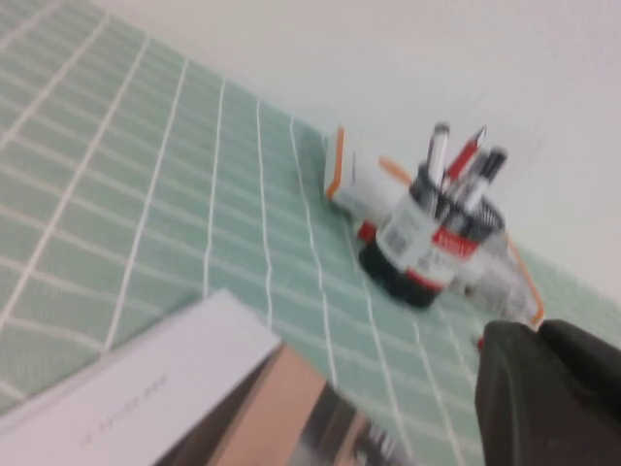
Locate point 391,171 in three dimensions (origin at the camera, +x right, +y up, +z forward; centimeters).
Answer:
(10.8, 8.6, 72.8)

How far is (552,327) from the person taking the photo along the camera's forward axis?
10.9cm

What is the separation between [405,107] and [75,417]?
0.623m

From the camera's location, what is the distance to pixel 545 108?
77.3cm

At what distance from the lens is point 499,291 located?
62.7cm

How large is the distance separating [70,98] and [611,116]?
665mm

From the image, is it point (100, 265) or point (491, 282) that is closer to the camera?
point (100, 265)

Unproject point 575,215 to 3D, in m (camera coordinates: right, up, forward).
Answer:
(0.393, 0.037, 0.860)

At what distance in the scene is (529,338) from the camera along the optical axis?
4.05 inches

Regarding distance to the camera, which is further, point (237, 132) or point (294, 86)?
point (294, 86)

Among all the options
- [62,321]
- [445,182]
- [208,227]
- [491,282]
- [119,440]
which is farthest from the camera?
[491,282]

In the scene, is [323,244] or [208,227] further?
[323,244]

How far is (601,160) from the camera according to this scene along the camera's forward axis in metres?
0.814

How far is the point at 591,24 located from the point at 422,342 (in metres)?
0.481

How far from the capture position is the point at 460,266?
0.513 metres

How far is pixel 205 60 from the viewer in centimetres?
74.5

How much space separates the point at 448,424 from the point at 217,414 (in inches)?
7.86

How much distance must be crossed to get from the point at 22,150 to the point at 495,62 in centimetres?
57.1

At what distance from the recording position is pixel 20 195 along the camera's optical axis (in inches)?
14.08

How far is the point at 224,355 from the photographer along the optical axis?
31.8 centimetres

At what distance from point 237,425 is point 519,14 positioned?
0.628m

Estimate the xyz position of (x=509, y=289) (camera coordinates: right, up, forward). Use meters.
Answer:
(0.220, -0.053, 0.634)

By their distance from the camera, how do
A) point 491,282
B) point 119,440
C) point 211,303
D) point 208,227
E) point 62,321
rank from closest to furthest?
point 119,440
point 62,321
point 211,303
point 208,227
point 491,282
